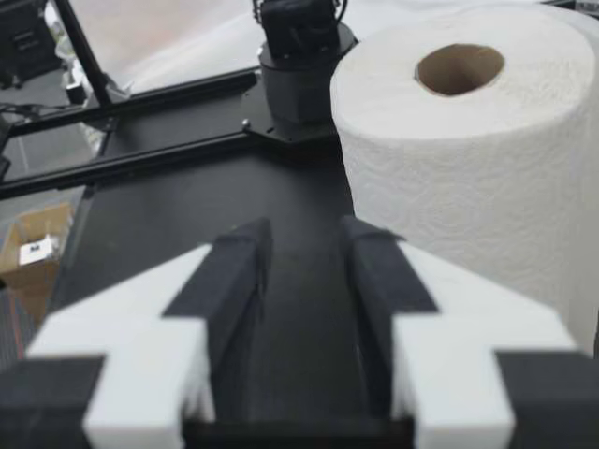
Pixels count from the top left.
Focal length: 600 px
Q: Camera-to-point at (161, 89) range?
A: roughly 980 millimetres
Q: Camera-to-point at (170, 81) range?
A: roughly 1009 millimetres
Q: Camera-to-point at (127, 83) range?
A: roughly 1033 millimetres
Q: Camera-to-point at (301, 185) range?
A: roughly 716 millimetres
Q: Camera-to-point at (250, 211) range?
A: roughly 693 millimetres
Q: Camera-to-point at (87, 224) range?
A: roughly 737 millimetres
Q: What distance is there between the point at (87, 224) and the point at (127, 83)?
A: roughly 388 millimetres
